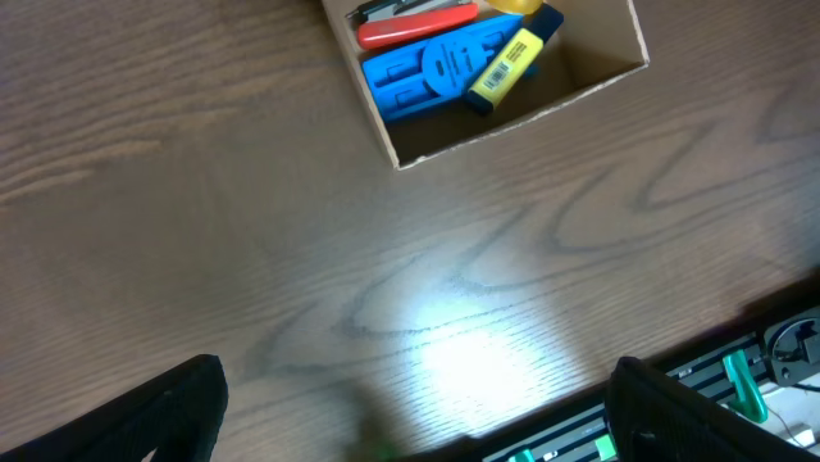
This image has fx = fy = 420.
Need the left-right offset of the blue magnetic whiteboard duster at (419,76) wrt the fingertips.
To be in line with the blue magnetic whiteboard duster at (419,76), the fingertips should slide 5 mm right.

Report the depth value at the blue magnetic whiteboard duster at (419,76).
The blue magnetic whiteboard duster at (419,76) appears at a camera distance of 341 mm.

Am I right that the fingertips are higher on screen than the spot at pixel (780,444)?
Yes.

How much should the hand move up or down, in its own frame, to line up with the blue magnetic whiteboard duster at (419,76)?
For the arm to point straight at the blue magnetic whiteboard duster at (419,76), its up/down shift in the gripper's frame is 36 mm up.

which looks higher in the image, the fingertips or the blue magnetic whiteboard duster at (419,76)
The blue magnetic whiteboard duster at (419,76) is higher in the image.

